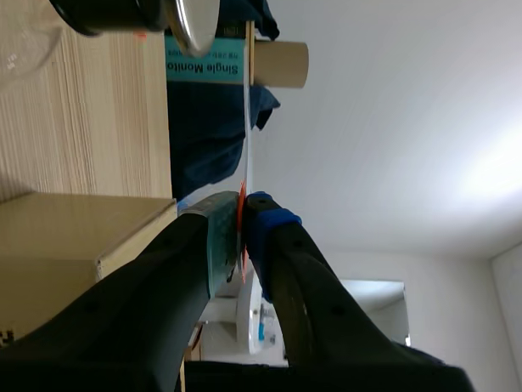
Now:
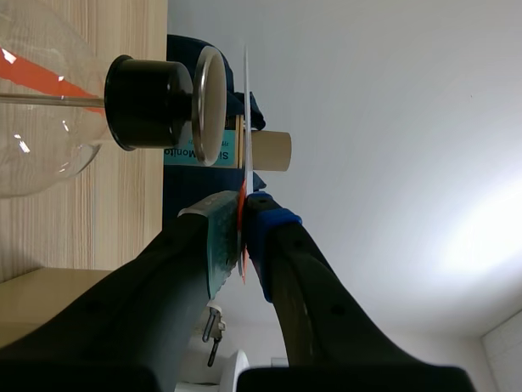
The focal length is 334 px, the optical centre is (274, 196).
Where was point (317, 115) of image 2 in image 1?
[338, 24]
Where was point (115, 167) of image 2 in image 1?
[109, 82]
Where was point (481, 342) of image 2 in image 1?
[490, 264]
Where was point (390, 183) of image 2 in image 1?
[414, 103]
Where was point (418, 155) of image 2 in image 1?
[449, 71]
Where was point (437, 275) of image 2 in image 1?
[454, 200]
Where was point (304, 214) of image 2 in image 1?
[320, 138]
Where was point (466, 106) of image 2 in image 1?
[513, 10]
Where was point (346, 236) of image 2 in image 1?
[363, 161]
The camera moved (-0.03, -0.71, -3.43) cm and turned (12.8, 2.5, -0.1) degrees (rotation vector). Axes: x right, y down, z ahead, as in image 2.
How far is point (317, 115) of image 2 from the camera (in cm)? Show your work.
Same point in image 1: (338, 24)
Lens distortion: small
Corrected for the turn = (338, 24) rotated by (-12.8, -2.5, 0.1) degrees = (319, 111)
Disparity in y = 111 - 115 = -4 px, too small to triangulate
Depth ≈ 107.3 cm
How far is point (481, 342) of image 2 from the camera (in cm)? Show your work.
Same point in image 1: (490, 264)
Lens distortion: small
Corrected for the turn = (490, 264) rotated by (-12.8, -2.5, 0.1) degrees = (485, 344)
Disparity in x = 485 - 481 = 4 px, too small to triangulate
Depth ≈ 225.0 cm
